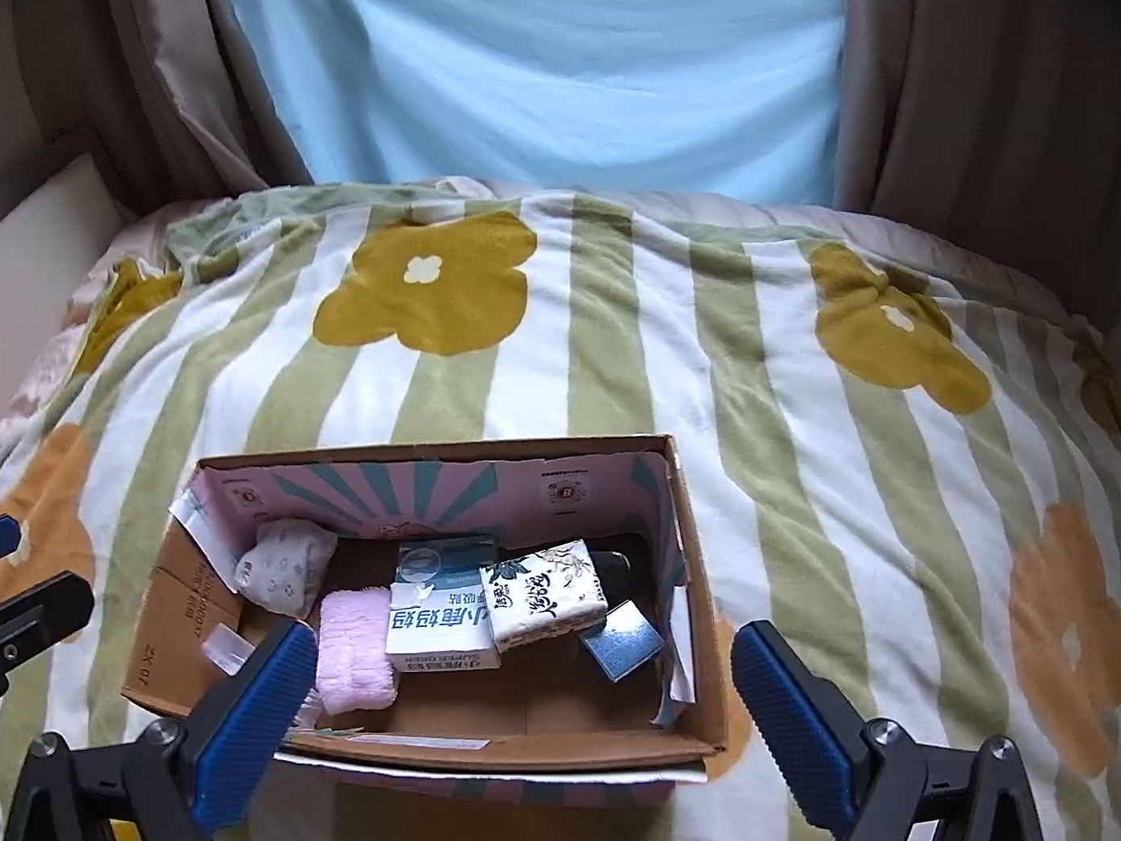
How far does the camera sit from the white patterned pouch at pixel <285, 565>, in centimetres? 29.9 centimetres
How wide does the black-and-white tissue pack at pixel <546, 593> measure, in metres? 0.061 metres
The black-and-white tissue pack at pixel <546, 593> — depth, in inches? 10.0 inches
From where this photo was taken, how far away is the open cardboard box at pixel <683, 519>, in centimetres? 22.8 centimetres
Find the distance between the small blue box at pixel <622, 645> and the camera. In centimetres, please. 25.2 centimetres
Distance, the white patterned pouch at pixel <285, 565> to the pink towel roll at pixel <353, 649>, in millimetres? 78 millimetres
